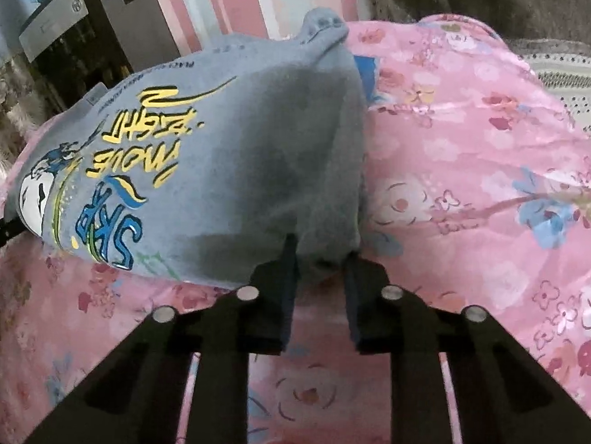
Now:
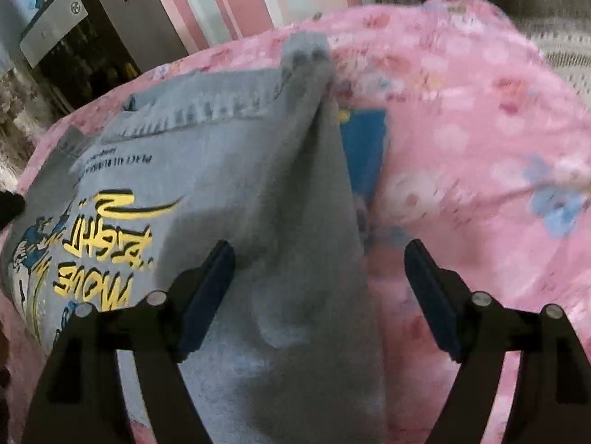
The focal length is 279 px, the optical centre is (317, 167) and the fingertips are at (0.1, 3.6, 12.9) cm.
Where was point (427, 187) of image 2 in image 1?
[417, 194]
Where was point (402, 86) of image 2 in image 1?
[394, 99]
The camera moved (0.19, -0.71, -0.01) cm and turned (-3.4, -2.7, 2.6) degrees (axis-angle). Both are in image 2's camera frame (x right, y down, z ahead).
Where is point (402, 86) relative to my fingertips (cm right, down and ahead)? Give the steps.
Same point in image 1: (394, 99)
Lens distortion: too large to triangulate
Depth by eye ≈ 21.7 cm
Right of the camera ≈ 7.1 cm
Down from the camera ≈ -6.7 cm
From the fingertips = (right, down, depth) - fingertips = (7.1, -6.7, 21.7) - (0.1, 3.6, 12.9) = (7.0, -10.3, 8.8) cm
Between the fingers? no
